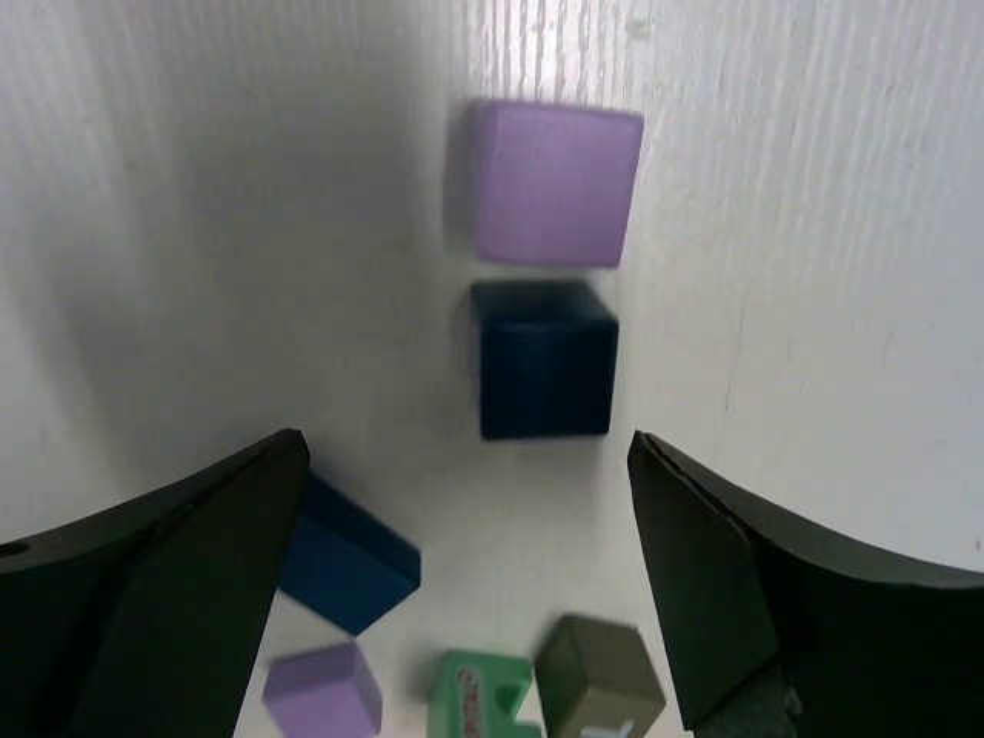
In this image, the farther of the olive block near (603, 677) and the blue brick near (346, 561) from the gripper's fingertips is the olive block.
In this image, the farther of the green block near (486, 695) and the dark blue cube near (543, 359) from the gripper's fingertips is the green block.
Left/right direction to push the green block near (486, 695) to the smaller lilac cube near (322, 692): left.
the depth move for the dark blue cube near (543, 359) to reach the smaller lilac cube near (322, 692), relative to the camera, is farther
Sliding the smaller lilac cube near (322, 692) over to the dark blue cube near (543, 359) would move it in the image in this vertical direction: up.
